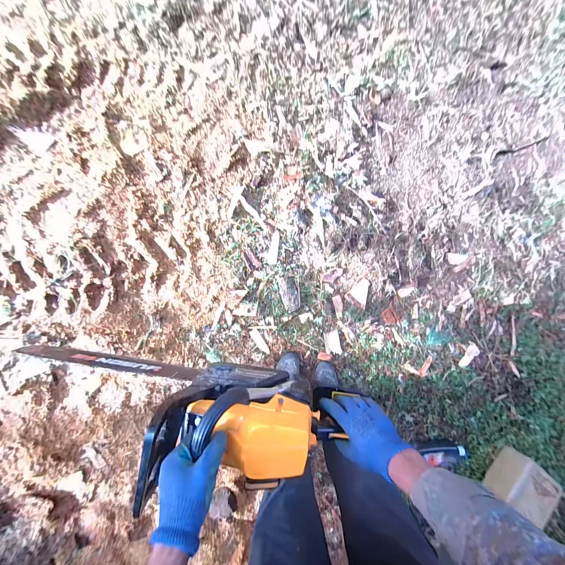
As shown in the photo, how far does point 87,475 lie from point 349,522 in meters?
0.949

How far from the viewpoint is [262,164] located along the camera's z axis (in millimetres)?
989

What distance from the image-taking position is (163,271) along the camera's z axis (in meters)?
0.910

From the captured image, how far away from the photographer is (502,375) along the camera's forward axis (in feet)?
4.091

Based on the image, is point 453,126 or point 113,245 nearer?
point 113,245

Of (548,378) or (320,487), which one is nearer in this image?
(320,487)

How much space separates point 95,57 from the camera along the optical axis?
941 millimetres

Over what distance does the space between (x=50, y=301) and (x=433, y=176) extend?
1670mm

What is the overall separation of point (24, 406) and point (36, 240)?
0.577 metres

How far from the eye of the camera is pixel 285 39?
105.2 centimetres

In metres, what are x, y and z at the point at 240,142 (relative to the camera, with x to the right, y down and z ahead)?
(-0.169, -0.566, 0.980)

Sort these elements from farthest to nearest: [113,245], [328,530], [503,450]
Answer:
1. [503,450]
2. [328,530]
3. [113,245]

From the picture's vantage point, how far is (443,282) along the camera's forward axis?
114.1 centimetres

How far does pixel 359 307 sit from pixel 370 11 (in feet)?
4.452

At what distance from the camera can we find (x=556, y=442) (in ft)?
4.201

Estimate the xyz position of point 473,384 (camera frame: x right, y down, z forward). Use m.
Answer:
(0.947, 0.507, 1.204)

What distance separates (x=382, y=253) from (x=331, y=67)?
0.875m

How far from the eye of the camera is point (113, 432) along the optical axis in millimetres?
911

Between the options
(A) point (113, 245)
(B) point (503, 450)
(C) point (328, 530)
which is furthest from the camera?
(B) point (503, 450)

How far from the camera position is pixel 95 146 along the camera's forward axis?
35.30 inches

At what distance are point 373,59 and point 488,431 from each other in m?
1.857

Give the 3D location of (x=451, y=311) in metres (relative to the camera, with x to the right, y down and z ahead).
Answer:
(0.822, 0.143, 1.179)
